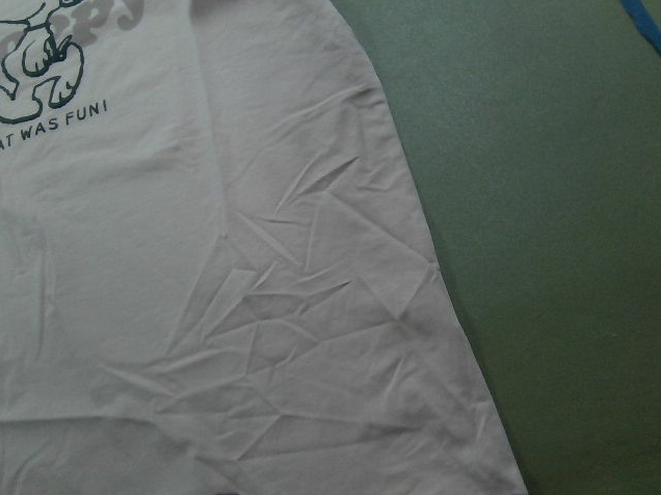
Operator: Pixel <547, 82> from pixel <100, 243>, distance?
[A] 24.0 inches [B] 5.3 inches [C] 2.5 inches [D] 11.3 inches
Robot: D
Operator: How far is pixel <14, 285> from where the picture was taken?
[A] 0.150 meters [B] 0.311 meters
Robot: B
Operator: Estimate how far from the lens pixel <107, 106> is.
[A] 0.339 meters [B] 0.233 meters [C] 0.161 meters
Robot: A
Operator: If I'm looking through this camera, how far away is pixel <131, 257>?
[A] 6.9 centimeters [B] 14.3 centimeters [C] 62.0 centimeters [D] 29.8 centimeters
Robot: D
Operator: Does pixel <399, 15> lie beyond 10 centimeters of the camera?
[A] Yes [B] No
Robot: A
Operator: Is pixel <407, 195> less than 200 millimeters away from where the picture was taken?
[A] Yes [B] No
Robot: B
